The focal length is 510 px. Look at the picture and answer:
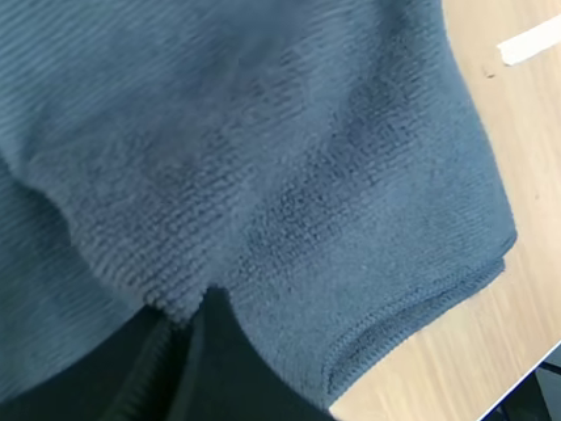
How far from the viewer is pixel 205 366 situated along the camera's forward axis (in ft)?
0.26

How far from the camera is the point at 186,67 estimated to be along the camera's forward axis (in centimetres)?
15.3

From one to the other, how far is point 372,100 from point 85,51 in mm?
98

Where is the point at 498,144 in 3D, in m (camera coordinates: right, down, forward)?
(0.101, -0.031, 0.242)

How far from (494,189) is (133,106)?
0.15m

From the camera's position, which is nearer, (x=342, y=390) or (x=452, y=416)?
(x=342, y=390)

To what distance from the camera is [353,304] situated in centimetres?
18.5

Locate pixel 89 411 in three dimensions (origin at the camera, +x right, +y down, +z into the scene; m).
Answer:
(-0.024, 0.026, 0.065)

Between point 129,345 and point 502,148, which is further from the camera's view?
point 502,148

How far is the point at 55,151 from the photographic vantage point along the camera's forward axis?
0.436 ft

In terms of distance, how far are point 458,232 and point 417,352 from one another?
0.05 m

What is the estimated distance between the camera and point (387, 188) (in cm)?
18.2

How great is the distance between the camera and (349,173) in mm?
172

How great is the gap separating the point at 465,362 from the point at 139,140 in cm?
17.9

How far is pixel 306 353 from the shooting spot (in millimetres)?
173

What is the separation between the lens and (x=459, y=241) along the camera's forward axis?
0.21 meters

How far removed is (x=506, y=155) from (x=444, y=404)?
0.383ft

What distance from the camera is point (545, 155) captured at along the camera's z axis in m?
0.26

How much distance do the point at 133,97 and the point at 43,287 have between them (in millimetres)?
59

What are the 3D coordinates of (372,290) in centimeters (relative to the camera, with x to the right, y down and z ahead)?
(3.3, 2.9, 19.1)

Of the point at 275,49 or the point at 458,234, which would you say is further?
the point at 458,234

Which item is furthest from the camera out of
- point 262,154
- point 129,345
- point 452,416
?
point 452,416

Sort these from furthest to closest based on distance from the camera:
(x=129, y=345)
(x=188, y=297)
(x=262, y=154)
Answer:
(x=262, y=154) > (x=188, y=297) > (x=129, y=345)
